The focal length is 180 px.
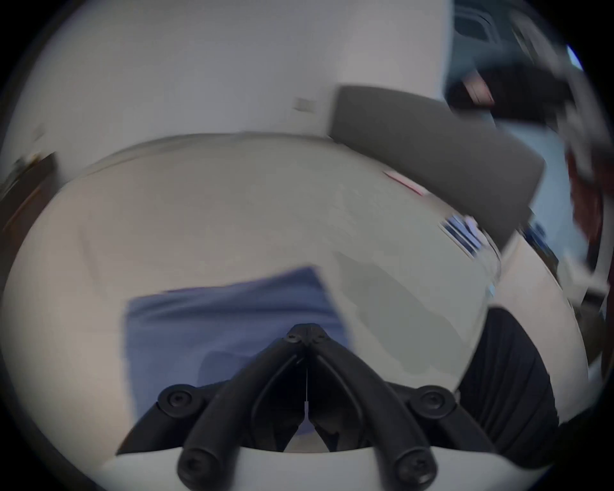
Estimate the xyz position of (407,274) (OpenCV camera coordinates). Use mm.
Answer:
(190, 53, 308)

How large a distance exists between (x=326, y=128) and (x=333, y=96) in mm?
302

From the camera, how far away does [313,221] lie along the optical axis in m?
0.372

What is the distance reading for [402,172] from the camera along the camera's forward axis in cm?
93.7

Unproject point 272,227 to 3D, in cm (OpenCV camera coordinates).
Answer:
(-6.5, -3.4, 33.0)

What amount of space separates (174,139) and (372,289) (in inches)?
48.98

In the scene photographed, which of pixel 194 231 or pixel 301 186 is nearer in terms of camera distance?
pixel 194 231

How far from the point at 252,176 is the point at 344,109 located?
3.816 feet

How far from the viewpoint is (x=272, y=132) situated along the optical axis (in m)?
1.150

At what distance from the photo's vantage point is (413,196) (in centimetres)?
67.6

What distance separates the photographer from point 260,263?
26.3 centimetres

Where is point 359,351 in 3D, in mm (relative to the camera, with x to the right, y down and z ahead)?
(63, 126, 188)

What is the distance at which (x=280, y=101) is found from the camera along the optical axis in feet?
3.413

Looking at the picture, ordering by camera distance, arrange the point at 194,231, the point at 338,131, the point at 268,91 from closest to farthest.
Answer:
1. the point at 194,231
2. the point at 268,91
3. the point at 338,131

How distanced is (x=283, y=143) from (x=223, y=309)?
96.3cm

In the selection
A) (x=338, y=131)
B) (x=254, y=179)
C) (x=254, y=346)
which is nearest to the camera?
(x=254, y=346)

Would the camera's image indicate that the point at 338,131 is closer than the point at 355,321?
No

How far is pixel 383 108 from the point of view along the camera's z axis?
877 mm

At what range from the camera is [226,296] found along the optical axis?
20.3cm

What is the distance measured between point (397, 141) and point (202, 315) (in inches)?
47.49

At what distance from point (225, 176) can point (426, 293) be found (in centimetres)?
56.5

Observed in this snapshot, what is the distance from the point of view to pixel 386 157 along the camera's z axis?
99.7 cm

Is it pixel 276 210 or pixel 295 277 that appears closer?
pixel 295 277
